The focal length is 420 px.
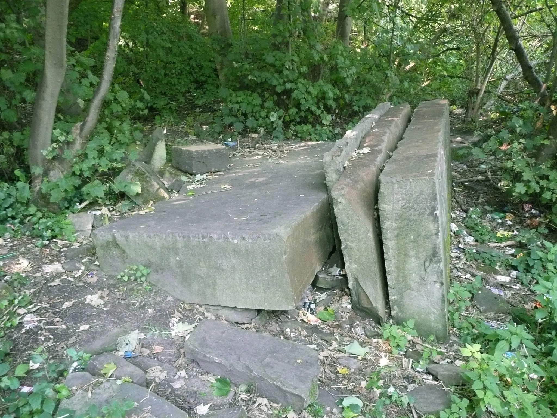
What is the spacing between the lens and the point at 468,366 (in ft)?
7.70

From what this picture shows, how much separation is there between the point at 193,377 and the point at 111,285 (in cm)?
101

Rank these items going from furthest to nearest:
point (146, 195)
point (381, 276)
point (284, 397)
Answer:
1. point (146, 195)
2. point (381, 276)
3. point (284, 397)

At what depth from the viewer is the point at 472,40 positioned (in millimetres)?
7445

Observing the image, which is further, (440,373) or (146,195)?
(146,195)

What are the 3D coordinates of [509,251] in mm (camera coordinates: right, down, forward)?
(2216, 411, 3990)

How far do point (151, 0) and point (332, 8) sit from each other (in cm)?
668

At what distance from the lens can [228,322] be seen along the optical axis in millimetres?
2838

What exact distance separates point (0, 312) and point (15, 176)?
2.13m

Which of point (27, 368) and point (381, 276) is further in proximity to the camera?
point (381, 276)

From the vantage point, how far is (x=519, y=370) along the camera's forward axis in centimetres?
244

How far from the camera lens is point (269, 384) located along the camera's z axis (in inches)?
85.3

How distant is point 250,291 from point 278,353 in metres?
0.48

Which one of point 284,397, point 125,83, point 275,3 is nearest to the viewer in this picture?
point 284,397

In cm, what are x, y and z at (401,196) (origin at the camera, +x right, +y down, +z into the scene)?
(74, -8, 249)

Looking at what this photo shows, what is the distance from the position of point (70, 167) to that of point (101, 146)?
0.34m

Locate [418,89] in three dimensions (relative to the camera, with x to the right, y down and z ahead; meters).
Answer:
(2.71, -2.31, 8.05)

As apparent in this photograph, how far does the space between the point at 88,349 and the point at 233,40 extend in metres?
5.61

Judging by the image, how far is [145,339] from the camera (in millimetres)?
2551

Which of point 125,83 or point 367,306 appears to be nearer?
point 367,306

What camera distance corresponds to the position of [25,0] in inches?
161

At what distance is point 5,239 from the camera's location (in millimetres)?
3447

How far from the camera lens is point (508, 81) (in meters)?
7.53
